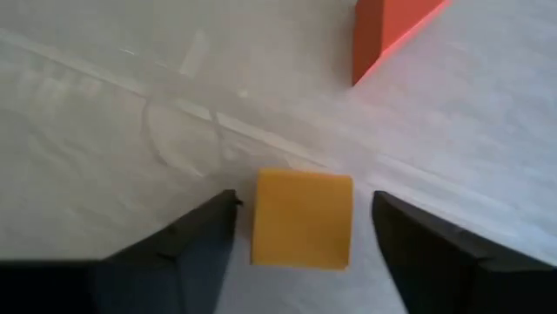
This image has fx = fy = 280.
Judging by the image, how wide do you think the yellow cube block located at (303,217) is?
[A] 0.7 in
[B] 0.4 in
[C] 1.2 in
C
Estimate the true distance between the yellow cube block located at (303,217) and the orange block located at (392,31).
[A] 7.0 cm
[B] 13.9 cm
A
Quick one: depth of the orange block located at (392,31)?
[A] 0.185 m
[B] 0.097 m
B
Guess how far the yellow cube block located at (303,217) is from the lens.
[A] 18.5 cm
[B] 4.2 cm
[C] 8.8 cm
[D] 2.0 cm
C
